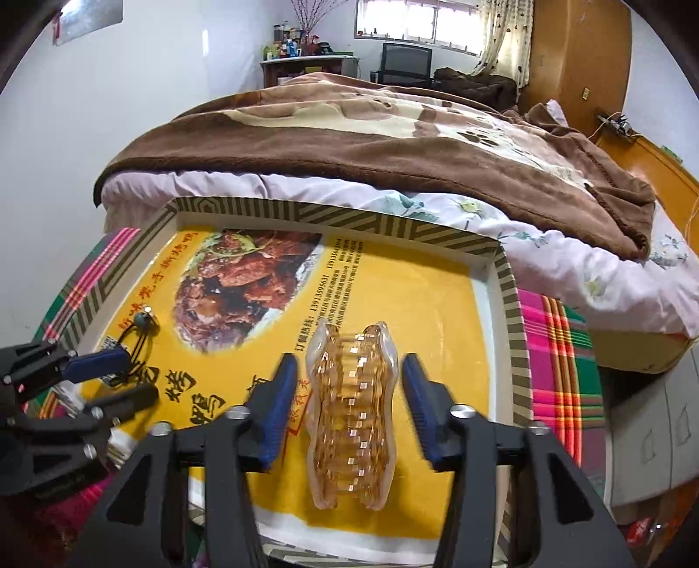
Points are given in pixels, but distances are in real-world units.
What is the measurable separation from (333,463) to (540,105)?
1.900 m

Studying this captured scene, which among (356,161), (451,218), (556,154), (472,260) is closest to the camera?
(472,260)

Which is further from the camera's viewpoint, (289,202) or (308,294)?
(289,202)

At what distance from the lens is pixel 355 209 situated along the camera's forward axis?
0.705 ft

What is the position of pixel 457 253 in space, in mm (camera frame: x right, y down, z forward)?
(94, -34, 213)

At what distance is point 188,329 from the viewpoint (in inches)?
6.72

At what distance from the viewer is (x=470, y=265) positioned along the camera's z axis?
21.6cm

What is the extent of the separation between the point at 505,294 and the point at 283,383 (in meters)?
0.163

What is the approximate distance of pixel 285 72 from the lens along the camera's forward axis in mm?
1720

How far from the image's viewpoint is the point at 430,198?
0.391 metres

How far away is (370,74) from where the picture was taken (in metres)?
1.737

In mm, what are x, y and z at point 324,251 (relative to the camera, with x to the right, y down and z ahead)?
(-19, -35, 225)

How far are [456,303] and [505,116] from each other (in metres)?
1.665

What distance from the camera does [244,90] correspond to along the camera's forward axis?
1.559m

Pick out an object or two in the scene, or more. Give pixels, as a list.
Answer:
- tie (140, 337)
- chair (406, 61)

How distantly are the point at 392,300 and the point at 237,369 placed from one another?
11.7 cm

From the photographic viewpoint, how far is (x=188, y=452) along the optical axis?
5.6cm

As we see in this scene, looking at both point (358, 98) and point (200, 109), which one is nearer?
point (200, 109)
